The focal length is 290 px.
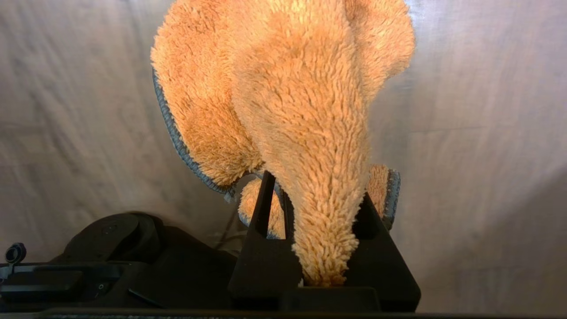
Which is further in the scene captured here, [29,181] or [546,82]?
[29,181]

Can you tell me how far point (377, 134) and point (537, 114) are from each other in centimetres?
24.5

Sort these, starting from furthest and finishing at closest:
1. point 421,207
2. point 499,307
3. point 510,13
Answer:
point 499,307
point 421,207
point 510,13

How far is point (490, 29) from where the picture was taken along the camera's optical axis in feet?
1.26

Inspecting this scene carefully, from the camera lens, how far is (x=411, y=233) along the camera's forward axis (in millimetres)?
524

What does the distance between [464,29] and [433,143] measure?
6.54 inches

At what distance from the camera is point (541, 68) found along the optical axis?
0.40 m

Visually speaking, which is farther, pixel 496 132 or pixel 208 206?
pixel 208 206

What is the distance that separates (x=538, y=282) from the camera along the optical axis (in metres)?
0.58

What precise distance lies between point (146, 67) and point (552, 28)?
1.896 ft

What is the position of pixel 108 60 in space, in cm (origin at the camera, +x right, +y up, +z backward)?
(-27.1, 15.6, -43.1)

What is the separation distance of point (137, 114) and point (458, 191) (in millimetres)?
557

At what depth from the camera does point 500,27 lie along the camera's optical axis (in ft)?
1.26

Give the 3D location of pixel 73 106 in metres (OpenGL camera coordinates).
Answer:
(-0.350, 0.093, -0.464)

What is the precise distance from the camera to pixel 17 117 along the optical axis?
474 mm

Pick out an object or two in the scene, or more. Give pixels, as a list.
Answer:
- cloth [301,111]

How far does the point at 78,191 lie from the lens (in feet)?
1.75

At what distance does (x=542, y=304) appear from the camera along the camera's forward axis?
0.61m
